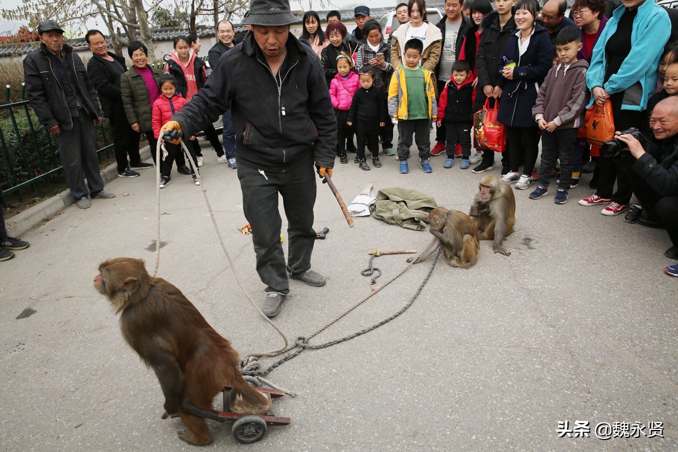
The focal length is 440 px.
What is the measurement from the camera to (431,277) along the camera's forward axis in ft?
13.0

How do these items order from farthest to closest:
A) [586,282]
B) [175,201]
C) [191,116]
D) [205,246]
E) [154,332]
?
[175,201]
[205,246]
[586,282]
[191,116]
[154,332]

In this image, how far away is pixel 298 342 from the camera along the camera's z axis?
3.10 m

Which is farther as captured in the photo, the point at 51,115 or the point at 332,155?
the point at 51,115

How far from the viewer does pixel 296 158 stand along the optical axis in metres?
3.36

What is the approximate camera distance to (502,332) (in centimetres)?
314

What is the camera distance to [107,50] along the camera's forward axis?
715 centimetres

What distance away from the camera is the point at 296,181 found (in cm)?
341

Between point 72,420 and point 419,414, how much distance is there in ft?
6.67

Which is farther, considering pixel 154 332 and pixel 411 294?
pixel 411 294

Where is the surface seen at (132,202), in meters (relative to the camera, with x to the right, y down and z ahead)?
(-2.91, -0.33, 6.23)

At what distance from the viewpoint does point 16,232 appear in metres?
5.24

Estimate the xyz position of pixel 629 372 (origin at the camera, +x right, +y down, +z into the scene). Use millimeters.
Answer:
(1777, 896, 2705)

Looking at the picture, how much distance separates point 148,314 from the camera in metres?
2.16

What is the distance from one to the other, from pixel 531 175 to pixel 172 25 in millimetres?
16191

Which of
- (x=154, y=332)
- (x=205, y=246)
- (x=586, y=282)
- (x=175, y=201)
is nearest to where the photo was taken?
(x=154, y=332)

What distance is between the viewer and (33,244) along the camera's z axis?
16.6 ft

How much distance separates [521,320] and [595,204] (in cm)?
270

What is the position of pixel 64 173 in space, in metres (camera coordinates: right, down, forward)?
(-4.01, -0.76, 6.47)

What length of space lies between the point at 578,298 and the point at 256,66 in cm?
300

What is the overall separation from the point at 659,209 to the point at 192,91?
6596mm

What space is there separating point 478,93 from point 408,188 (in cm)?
176

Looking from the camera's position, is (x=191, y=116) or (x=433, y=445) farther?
(x=191, y=116)
